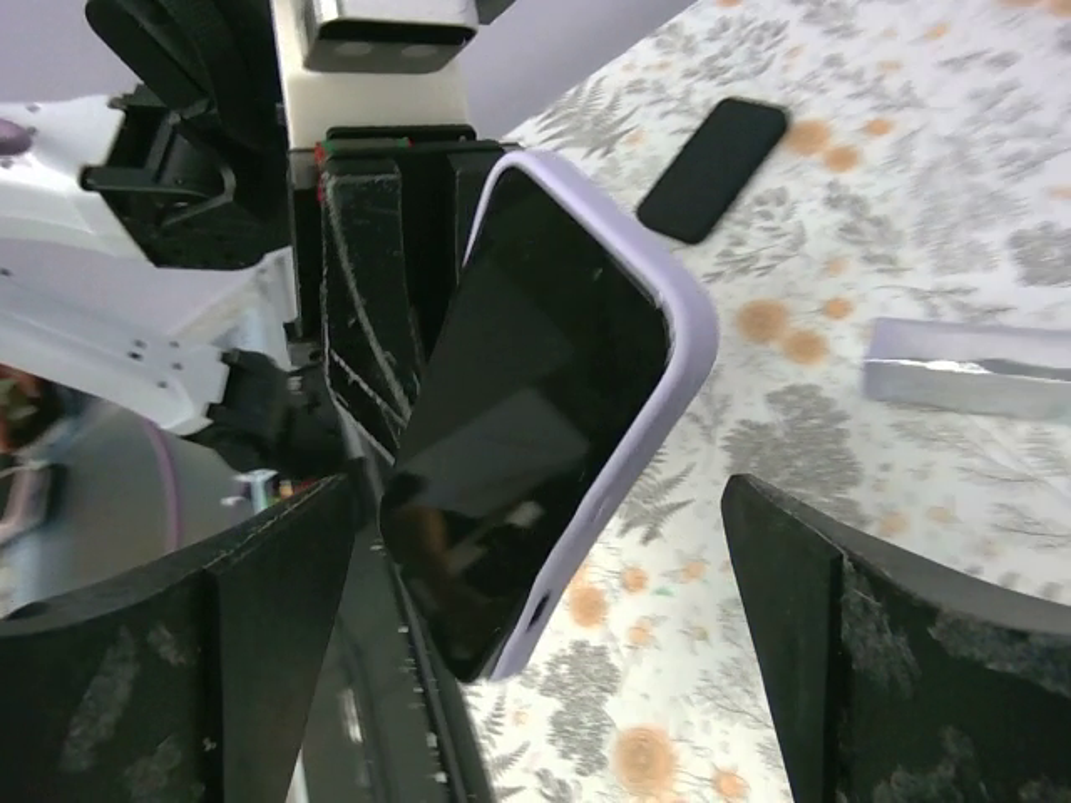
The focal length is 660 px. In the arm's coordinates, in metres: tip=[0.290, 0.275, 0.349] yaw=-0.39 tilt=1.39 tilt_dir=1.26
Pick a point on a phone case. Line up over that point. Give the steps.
Phone case: pixel (681, 300)
Spot straight below the gripper: (542, 501)
Error right in the picture ≈ 0.042 m
Error up in the picture ≈ 0.018 m
Picture right, in the arm's axes = (cos(yaw), sin(yaw)) = (cos(-0.39), sin(-0.39)) = (0.925, -0.380)
Picture up, in the arm's axes = (-sin(yaw), cos(yaw)) = (0.380, 0.925)
Move = error right · picture right + error up · picture up = 0.042 · (0.925, -0.380) + 0.018 · (0.380, 0.925) = (0.046, 0.001) m
New position = tip + move = (0.290, 0.275) + (0.046, 0.001) = (0.336, 0.276) m
Length of the move = √(0.046² + 0.001²) = 0.046 m
Lined up before moving (within 0.02 m)? 0.046 ≥ 0.02, so no
